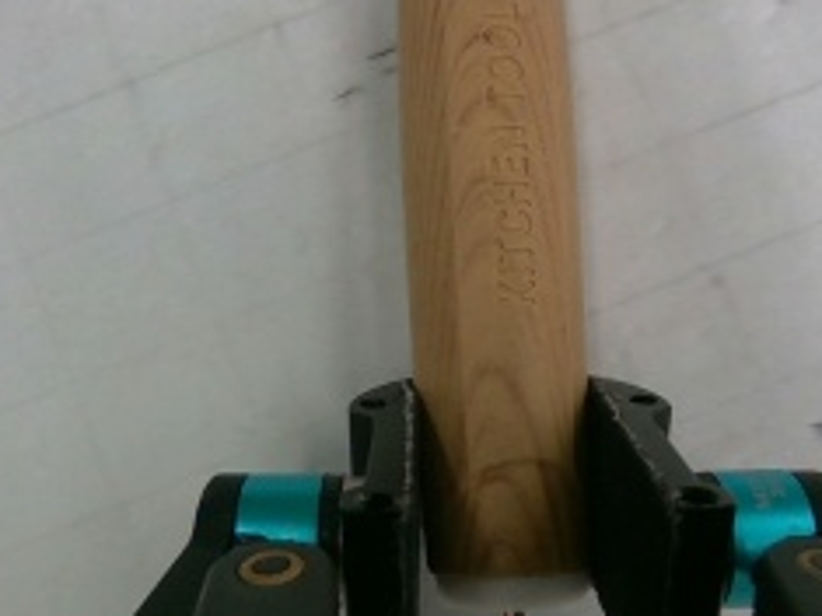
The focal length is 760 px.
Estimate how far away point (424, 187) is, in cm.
8.8
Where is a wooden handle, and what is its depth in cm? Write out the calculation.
Pixel: (480, 43)
Edges: (410, 292), (577, 284)
Apparent span = sqrt((577 - 410)^2 + (292 - 284)^2) = 167 px
True span: about 1.9 cm
Depth = focal length * true span / apparent span = 760 * 1.9 / 167 = 8.6 cm
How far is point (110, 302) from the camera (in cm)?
11.1
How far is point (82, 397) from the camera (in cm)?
11.0
